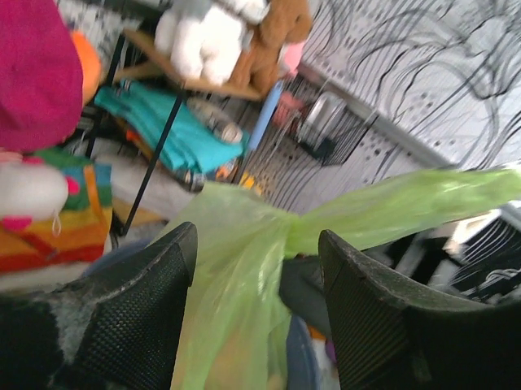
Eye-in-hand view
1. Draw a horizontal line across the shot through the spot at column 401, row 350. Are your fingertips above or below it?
Above.
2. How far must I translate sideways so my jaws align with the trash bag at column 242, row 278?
0.9 centimetres to the left.
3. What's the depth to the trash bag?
Roughly 18.8 centimetres.
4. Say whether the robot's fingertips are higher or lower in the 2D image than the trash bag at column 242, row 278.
Higher.
